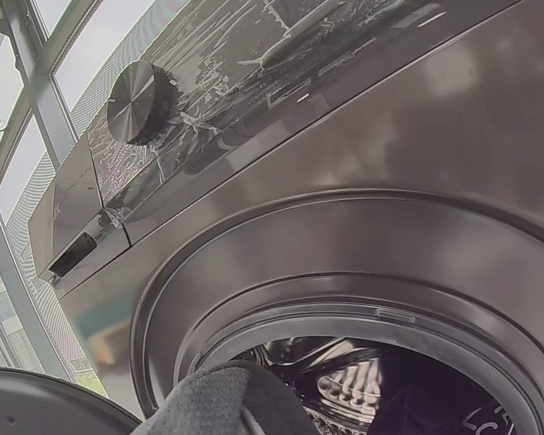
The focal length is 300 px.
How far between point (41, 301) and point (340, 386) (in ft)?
7.80

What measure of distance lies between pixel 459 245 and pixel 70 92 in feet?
5.89

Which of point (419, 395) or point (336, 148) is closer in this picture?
point (336, 148)

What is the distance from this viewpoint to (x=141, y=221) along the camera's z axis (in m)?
0.22

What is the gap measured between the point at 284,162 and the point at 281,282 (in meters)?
0.08

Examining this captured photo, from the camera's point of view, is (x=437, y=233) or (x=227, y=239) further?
(x=227, y=239)

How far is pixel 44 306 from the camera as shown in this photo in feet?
6.09

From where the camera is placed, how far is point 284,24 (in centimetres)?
14.5

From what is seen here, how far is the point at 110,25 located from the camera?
3.805ft

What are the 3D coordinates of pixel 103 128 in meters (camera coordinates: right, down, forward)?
(-0.138, -0.078, 0.224)

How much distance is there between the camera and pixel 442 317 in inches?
6.25

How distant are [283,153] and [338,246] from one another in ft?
0.20

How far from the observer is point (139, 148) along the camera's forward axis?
7.81 inches

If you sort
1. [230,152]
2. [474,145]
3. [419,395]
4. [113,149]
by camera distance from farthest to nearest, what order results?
[419,395] → [113,149] → [230,152] → [474,145]

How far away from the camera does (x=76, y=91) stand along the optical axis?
1.32m

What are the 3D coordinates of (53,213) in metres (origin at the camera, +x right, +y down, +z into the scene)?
(-0.235, -0.008, 0.274)

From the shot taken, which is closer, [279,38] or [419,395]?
[279,38]

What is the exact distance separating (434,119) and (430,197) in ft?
0.12

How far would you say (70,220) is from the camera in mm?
254

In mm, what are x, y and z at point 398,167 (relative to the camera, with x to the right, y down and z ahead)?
(63, -25, 148)

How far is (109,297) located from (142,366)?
85mm

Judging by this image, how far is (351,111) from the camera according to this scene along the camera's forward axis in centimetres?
14.9

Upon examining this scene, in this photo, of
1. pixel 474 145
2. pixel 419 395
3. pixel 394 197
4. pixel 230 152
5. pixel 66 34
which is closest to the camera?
pixel 474 145
